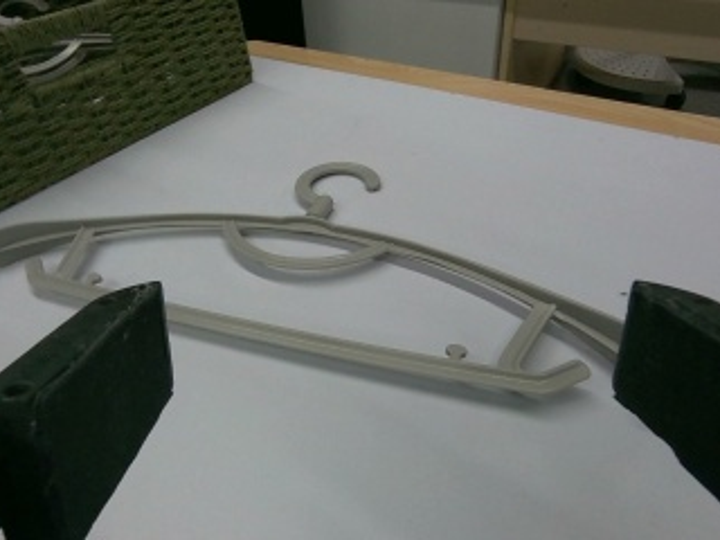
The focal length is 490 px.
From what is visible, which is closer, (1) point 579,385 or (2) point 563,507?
(2) point 563,507

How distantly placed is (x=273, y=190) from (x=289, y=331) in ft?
0.494

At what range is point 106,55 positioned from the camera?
0.420 meters

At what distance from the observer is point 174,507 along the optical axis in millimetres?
200

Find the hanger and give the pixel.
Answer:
[322,264]

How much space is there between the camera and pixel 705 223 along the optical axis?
0.311 meters

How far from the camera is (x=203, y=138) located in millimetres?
453

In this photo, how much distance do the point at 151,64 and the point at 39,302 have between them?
25.8 centimetres

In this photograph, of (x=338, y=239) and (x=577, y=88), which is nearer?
(x=338, y=239)

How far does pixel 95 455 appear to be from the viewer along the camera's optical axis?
0.067 meters

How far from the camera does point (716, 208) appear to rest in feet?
1.056

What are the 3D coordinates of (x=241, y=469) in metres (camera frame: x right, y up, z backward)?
(-0.052, -0.087, -0.211)

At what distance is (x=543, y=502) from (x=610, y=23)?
1387 mm

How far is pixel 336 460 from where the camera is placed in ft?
0.694

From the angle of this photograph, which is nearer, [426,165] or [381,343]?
[381,343]

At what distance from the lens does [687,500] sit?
0.622ft

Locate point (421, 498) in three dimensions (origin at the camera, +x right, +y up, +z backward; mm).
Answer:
(25, -92, -197)

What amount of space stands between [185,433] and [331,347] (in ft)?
0.268
